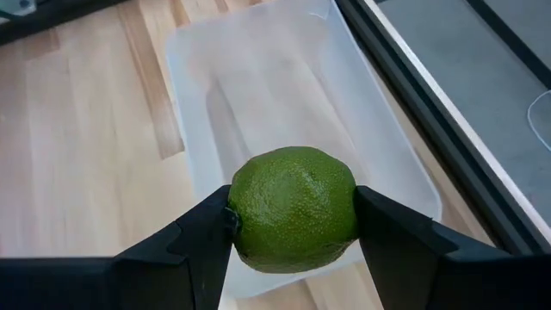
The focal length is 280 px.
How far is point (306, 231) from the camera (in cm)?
8.5
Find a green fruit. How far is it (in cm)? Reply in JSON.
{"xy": [291, 190], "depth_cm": 8.8}
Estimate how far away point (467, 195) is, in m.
0.20
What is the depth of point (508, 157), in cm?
102.1
